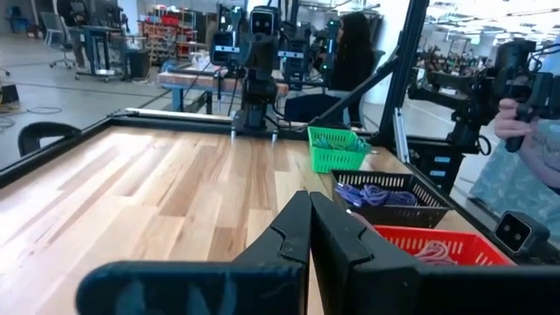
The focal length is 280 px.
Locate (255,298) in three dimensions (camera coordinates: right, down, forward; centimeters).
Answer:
(-0.3, 1.7, 3.5)

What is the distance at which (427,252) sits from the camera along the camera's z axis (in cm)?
32.8

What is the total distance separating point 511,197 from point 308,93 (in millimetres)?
1754

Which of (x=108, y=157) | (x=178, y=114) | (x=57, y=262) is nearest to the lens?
(x=57, y=262)

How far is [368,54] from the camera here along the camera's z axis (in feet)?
7.297

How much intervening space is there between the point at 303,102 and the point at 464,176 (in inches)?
77.54

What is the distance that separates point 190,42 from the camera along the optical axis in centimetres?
403.1

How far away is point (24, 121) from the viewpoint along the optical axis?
8.853ft

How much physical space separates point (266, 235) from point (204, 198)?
1.340 ft

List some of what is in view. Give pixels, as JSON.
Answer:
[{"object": "person", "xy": [534, 131]}]

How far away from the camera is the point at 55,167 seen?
50.1cm

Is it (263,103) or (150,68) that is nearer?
(263,103)

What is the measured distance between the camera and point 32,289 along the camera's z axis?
0.274 m

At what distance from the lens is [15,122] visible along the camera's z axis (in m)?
2.670

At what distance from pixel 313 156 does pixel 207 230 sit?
10.75 inches

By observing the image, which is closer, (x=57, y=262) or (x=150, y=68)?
(x=57, y=262)

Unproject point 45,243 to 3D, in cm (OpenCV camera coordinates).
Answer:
(-27.9, 9.9, 33.1)

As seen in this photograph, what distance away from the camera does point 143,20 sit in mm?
3981
